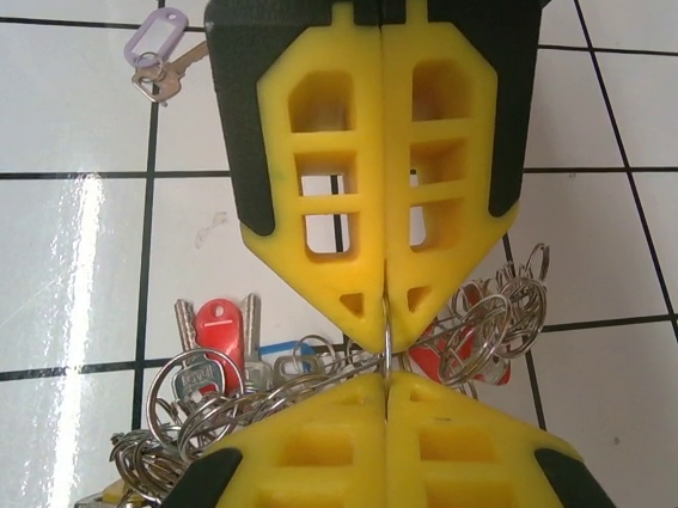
Measured from the fingertips, the red tag at (218, 319) is 0.164 meters away.
The silver key at (258, 373) lies ahead of the gripper tips, along the gripper axis, by 0.105 meters.
The sideways correction needed to align the end effector with the silver key at (258, 373) is 0.060 meters left.
